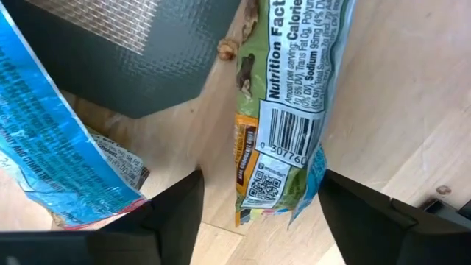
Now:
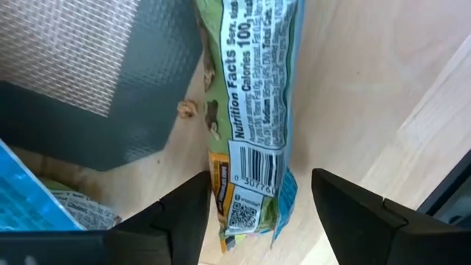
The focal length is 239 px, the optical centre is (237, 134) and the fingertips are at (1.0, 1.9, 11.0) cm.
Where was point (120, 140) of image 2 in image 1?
[154, 84]
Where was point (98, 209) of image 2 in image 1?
[127, 156]
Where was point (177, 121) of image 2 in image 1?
[216, 62]
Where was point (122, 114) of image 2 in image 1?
[158, 53]
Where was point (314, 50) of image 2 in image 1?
out of view
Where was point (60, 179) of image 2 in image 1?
[91, 124]
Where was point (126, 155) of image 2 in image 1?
[160, 102]
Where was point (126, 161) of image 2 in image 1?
[159, 108]
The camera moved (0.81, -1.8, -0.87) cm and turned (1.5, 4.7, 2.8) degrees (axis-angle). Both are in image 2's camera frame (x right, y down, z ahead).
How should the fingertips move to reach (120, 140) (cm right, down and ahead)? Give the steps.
Same point in image 1: (154, 84)
Lens distortion: small
Without the rotation = (154, 84) rotated by (-1.5, -4.7, -2.8) degrees = (130, 94)
Disparity in y = 94 − 140 = -46 px
Pixels from centre = 94 − 134 = -40 px
Depth = (focal length × move down − pixels from centre × move ahead) / disparity = (239 × (-1.8) − (-40) × (-0.87)) / (-46) = (-430.2 − 34.8) / (-46) = -465 / (-46) = 10.1 cm
Right of the camera = (x − centre x) × depth / focal length = (120 − 237) × 10.1 / 239 = -4.9 cm
Down from the camera = (y − centre y) × depth / focal length = (140 − 134) × 10.1 / 239 = 0.3 cm
From the fingertips = (right, down, depth) − fingertips = (-4.9, 0.3, 10.1) − (1.0, 1.9, 11.0) = (-5.9, -1.6, -0.9) cm
Between the fingers? no
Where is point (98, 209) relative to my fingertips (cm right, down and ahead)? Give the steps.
Same point in image 1: (127, 156)
Lens distortion: small
Without the rotation = (127, 156) rotated by (-1.5, -4.7, -2.8) degrees = (103, 169)
Disparity in y = 169 − 209 = -40 px
Pixels from centre = 169 − 134 = 35 px
Depth = (focal length × move down − pixels from centre × move ahead) / disparity = (239 × (-1.8) − 35 × (-0.87)) / (-40) = (-430.2 − (-30.45)) / (-40) = -399.75 / (-40) = 10.0 cm
Right of the camera = (x − centre x) × depth / focal length = (98 − 237) × 10.0 / 239 = -5.8 cm
Down from the camera = (y − centre y) × depth / focal length = (209 − 134) × 10.0 / 239 = 3.1 cm
From the fingertips = (right, down, depth) − fingertips = (-5.8, 3.1, 10.0) − (1.0, 1.9, 11.0) = (-6.8, 1.2, -1.0) cm
Between the fingers? no
